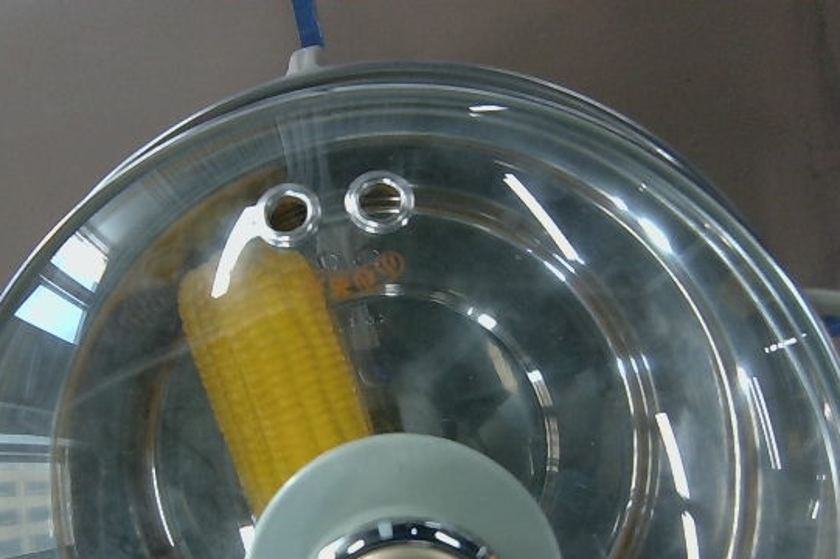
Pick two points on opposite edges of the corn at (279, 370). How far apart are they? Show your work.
Actual size ≈ 4.5 cm
Edge pixels: (208, 398), (342, 346)
Size in pixels = sqrt((342 - 208)^2 + (398 - 346)^2) = 144 px
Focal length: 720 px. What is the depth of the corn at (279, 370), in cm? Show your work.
Distance = focal length * actual size / size in pixels = 720 * 4.5 / 144 = 22.5 cm
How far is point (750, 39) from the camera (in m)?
0.315
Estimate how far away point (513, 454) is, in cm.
27.0
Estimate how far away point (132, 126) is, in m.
0.326
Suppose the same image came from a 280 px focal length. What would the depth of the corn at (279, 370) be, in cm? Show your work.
Distance = focal length * actual size / size in pixels = 280 * 4.5 / 144 = 8.8 cm
